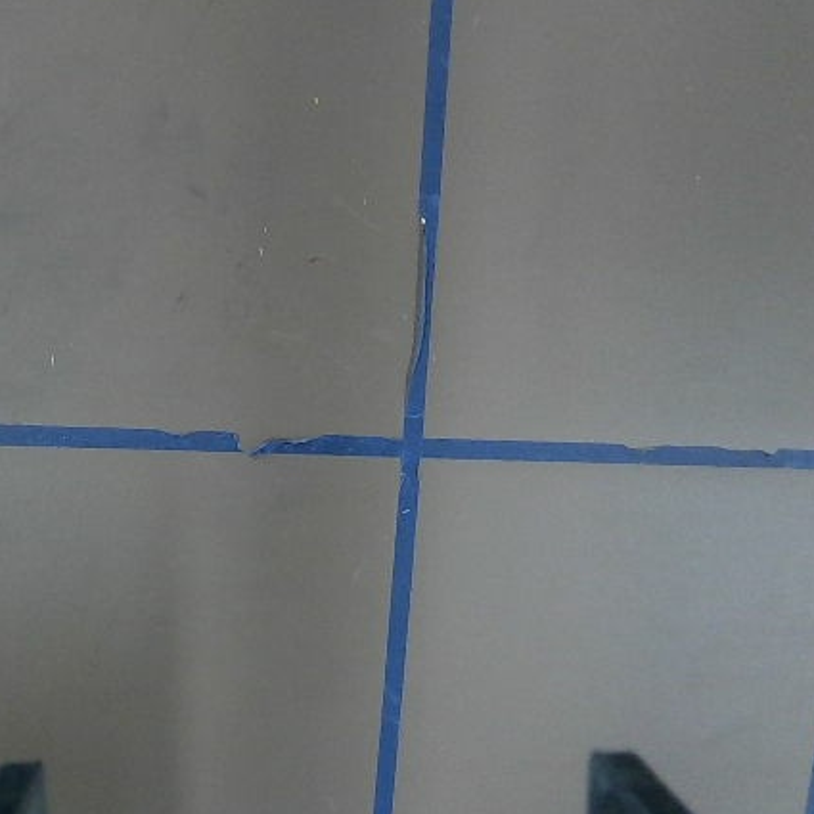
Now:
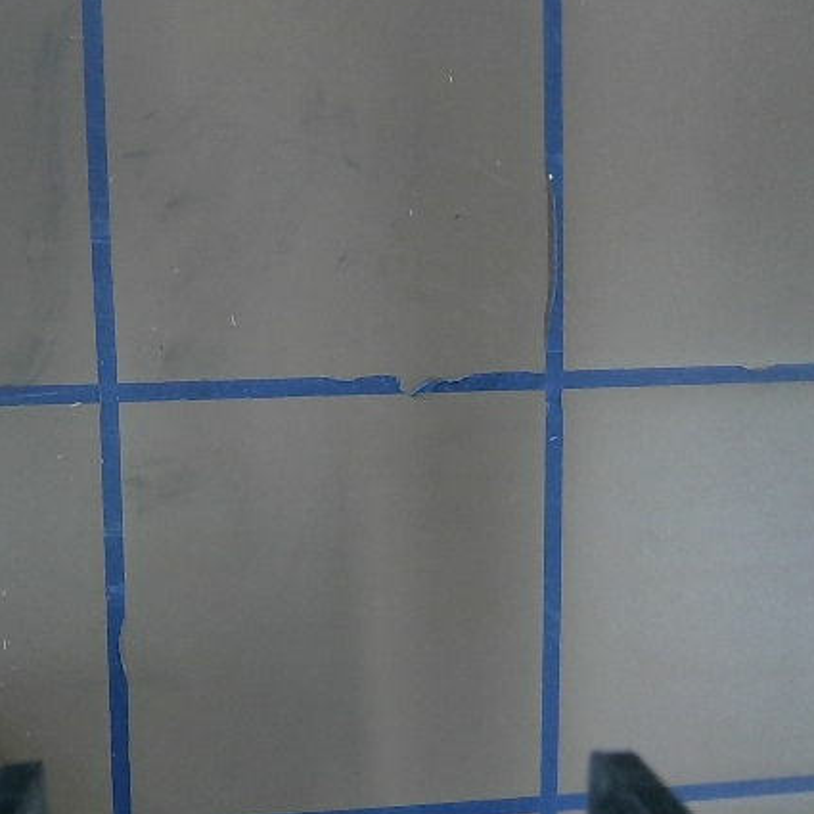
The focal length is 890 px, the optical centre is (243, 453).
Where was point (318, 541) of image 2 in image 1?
[139, 606]
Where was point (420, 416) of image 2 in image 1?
[259, 478]
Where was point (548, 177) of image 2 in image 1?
[421, 221]
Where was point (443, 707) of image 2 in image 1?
[267, 789]
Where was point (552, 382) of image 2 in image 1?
[409, 449]
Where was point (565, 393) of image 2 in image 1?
[423, 463]
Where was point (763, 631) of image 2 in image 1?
[623, 728]
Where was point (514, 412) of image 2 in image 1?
[364, 480]
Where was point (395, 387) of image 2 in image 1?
[232, 445]
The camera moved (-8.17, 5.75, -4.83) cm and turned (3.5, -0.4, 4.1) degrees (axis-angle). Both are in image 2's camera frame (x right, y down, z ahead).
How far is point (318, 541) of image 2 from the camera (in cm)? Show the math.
In image 1: (139, 606)
Lens distortion: small
Corrected for the turn = (139, 606) rotated by (-3.5, 0.4, -4.1) degrees = (157, 669)
Shift in x = 157 − 318 = -161 px
Pixels from centre = 157 − 243 = -86 px
Depth = (focal length × move right − pixels from centre × move ahead) ÷ shift = (890 × (-8.17) − (-86) × (-4.83)) ÷ (-161) = (-7271.3 − 415.38) ÷ (-161) = -7686.68 ÷ (-161) = 47.7 cm
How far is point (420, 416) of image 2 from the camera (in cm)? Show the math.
In image 1: (259, 478)
Lens distortion: small
Corrected for the turn = (259, 478) rotated by (-3.5, 0.4, -4.1) degrees = (269, 531)
Shift in x = 269 − 420 = -151 px
Pixels from centre = 269 − 243 = 26 px
Depth = (focal length × move right − pixels from centre × move ahead) ÷ shift = (890 × (-8.17) − 26 × (-4.83)) ÷ (-151) = (-7271.3 − (-125.58)) ÷ (-151) = -7145.72 ÷ (-151) = 47.3 cm
